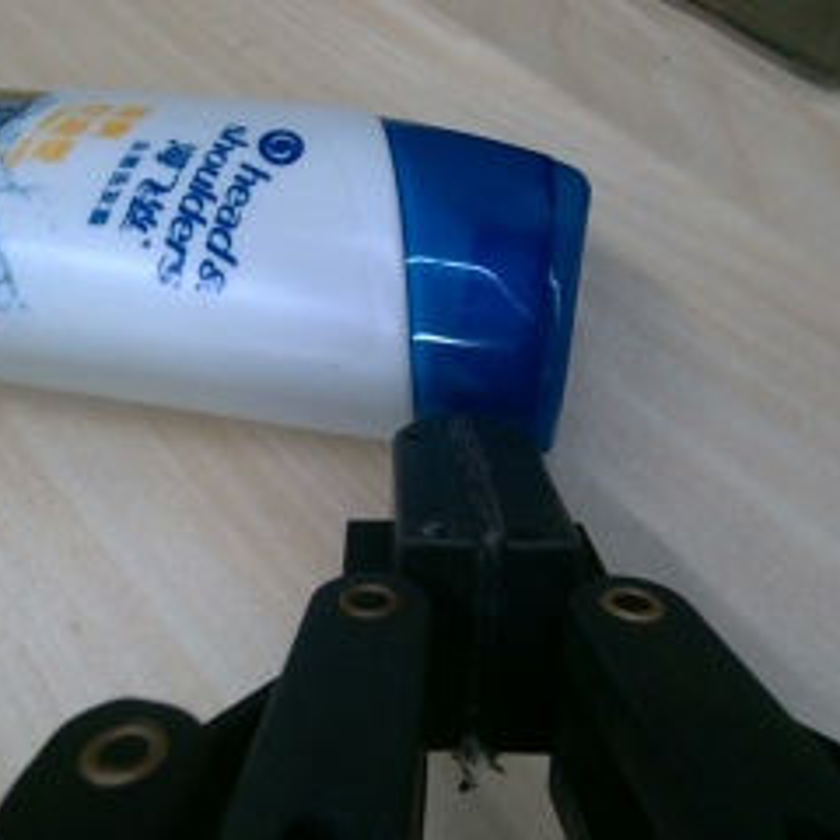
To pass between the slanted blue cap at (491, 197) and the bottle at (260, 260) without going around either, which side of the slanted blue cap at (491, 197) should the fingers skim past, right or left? Left.
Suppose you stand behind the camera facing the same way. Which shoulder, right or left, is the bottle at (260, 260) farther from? Right.
